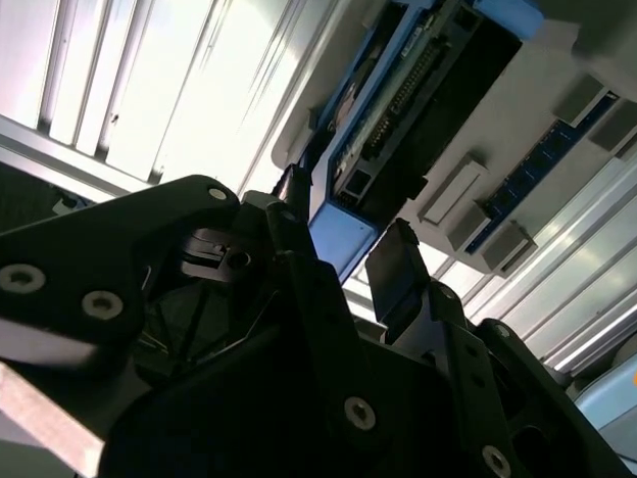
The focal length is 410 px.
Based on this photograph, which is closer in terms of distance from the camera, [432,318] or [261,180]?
[432,318]

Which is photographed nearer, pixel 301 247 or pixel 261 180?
pixel 301 247

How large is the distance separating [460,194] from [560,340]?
0.212m

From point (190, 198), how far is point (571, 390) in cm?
43.2

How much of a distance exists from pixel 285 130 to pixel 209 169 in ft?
0.215

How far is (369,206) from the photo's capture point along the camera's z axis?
0.448 ft

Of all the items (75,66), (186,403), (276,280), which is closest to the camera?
(186,403)

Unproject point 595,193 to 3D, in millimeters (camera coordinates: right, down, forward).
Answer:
(210, -34, 303)

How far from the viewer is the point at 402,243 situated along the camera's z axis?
148 millimetres

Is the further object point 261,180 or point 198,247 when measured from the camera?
point 261,180

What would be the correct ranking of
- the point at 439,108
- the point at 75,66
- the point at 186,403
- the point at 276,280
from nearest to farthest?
the point at 186,403, the point at 276,280, the point at 439,108, the point at 75,66

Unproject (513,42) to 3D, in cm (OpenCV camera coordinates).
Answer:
(5.3, -5.4, 10.9)

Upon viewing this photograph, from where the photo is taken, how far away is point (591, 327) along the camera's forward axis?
1.241 ft

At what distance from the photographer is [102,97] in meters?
0.270

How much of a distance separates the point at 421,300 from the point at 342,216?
0.037 metres

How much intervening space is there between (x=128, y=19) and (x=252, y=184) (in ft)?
0.423

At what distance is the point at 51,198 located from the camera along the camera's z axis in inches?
48.14

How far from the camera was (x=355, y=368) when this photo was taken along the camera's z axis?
0.074 metres

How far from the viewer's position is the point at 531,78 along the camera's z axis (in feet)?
0.825

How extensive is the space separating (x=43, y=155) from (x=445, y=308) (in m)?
0.306

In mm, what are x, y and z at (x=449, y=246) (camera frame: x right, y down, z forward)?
(103, 6, 319)

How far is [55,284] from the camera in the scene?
6.4cm

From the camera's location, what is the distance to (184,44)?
0.252 m
